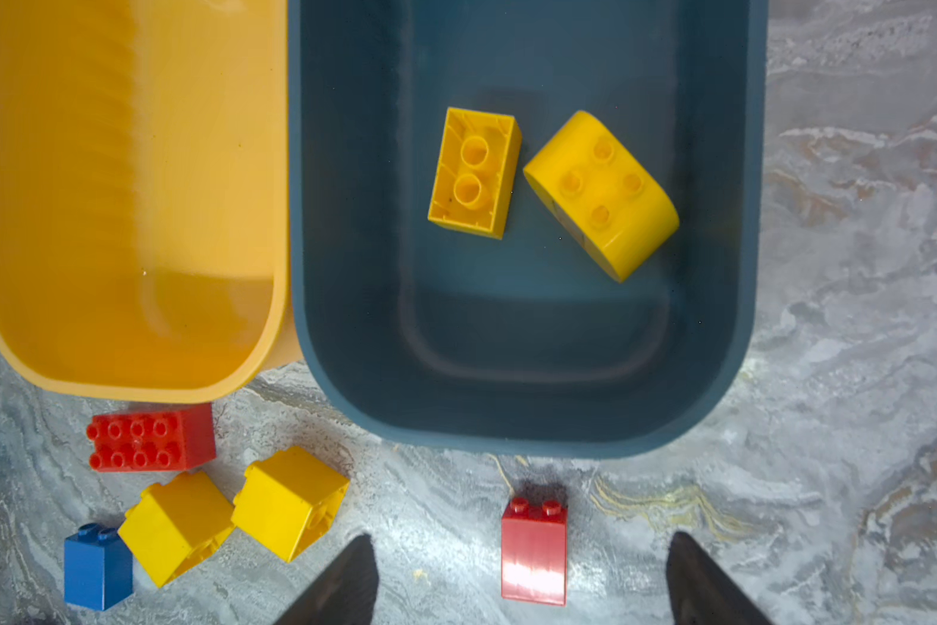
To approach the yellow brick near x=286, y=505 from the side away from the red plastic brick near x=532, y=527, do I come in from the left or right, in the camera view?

Left.

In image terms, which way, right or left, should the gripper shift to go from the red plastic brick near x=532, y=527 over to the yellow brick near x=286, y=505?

Left.

